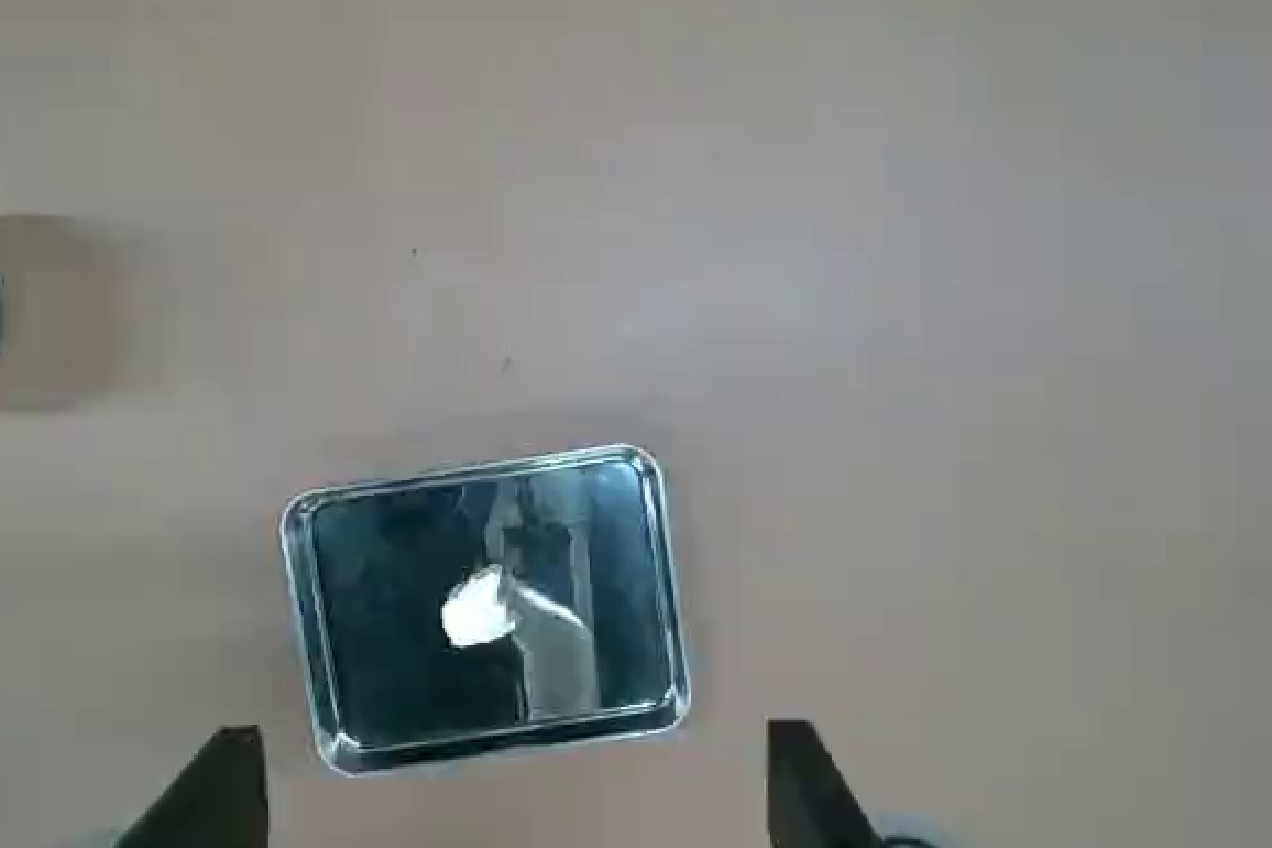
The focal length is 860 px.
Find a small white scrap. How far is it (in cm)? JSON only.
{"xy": [476, 617], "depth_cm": 59.7}
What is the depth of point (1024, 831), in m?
0.612
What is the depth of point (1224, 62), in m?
0.586
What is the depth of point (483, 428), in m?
0.600
